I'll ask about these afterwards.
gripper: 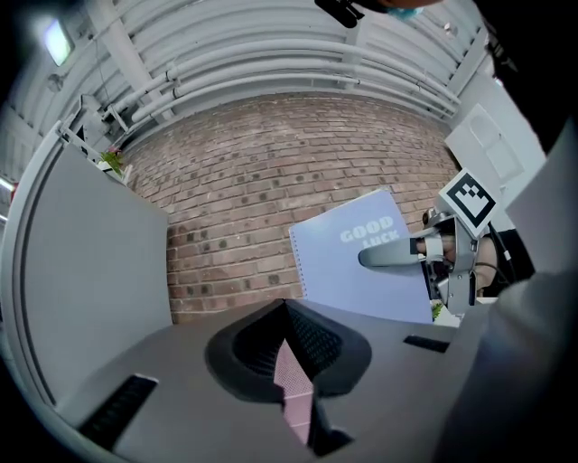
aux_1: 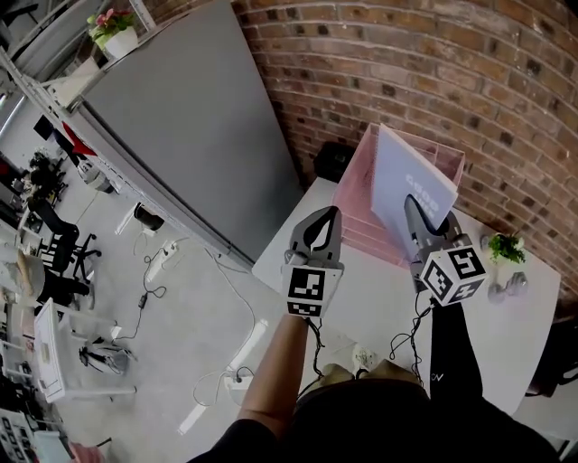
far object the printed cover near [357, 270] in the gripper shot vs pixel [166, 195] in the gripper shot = pixel [166, 195] in the gripper shot
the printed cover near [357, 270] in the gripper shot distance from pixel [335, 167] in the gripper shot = 61.2 centimetres
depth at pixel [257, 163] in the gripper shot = 64.5 centimetres
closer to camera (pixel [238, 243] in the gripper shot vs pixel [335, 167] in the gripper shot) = pixel [238, 243] in the gripper shot
